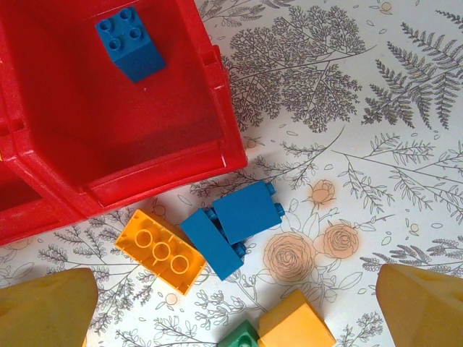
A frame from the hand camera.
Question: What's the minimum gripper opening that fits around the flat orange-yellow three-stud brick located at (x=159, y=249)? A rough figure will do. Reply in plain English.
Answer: Around 3 cm, I'd say.

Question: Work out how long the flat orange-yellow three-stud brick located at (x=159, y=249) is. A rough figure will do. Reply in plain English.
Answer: Probably 6 cm.

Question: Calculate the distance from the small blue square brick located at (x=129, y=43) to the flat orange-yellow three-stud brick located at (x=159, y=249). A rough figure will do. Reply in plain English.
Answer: Approximately 15 cm.

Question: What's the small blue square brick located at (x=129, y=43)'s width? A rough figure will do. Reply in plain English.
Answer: Approximately 3 cm.

